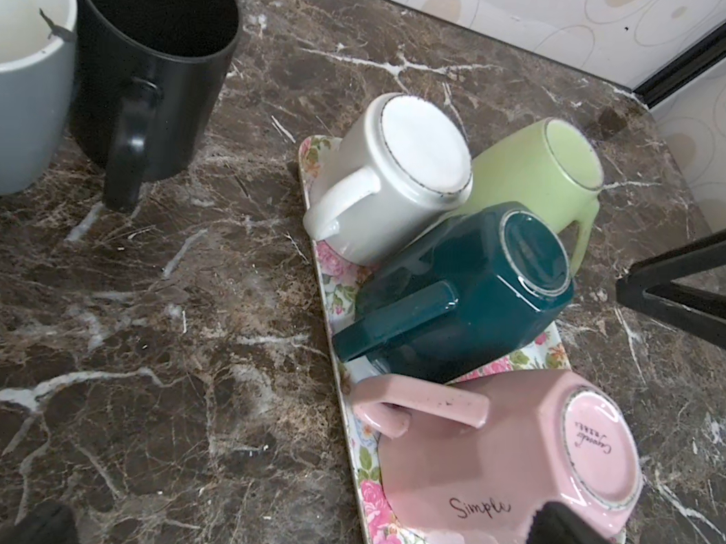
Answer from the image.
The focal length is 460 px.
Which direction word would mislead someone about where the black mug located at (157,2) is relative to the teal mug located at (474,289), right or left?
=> right
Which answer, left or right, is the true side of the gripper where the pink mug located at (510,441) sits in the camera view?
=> right
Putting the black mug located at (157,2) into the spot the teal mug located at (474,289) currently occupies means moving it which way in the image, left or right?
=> right
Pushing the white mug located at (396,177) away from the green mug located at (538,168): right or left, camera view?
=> left
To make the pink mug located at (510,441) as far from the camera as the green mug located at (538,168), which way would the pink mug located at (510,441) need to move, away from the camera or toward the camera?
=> away from the camera
